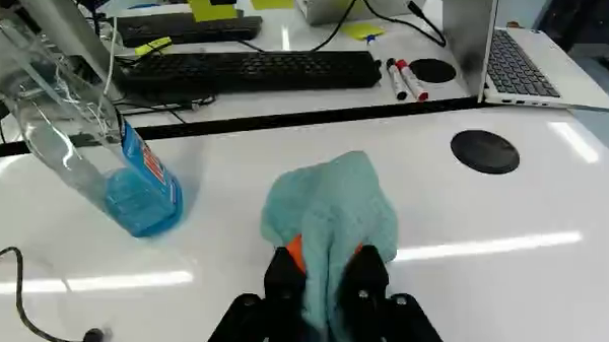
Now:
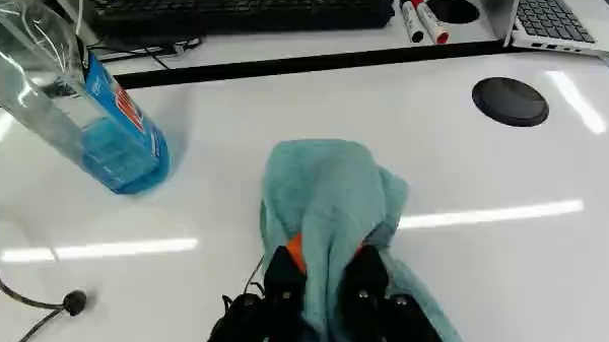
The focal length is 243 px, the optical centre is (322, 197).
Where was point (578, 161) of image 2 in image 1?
[546, 205]
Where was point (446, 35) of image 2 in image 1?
[426, 94]
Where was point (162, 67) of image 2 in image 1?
[180, 121]
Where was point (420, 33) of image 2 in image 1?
[404, 93]
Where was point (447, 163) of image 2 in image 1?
[429, 208]
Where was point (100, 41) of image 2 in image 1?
[124, 97]
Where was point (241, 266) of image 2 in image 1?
hidden
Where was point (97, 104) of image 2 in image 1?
[131, 164]
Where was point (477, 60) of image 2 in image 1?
[454, 115]
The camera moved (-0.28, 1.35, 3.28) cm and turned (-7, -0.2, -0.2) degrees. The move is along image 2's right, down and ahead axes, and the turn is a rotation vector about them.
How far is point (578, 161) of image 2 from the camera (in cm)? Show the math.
Same point in image 1: (546, 205)
Lens distortion: too large to triangulate
Estimated depth ≈ 25.6 cm
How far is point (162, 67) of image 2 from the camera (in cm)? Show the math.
Same point in image 1: (180, 121)
Lens distortion: small
With the camera's turn undone = (180, 121) rotated by (7, 0.2, 0.2) degrees = (175, 87)
Shift in y = 87 − 67 = 20 px
Pixels from centre = 87 − 197 = -110 px
Depth = (focal length × move down − pixels from centre × move ahead) ÷ shift = (243 × 1.35 − (-110) × 3.28) ÷ 20 = (328.05 − (-360.8)) ÷ 20 = 688.85 ÷ 20 = 34.4 cm
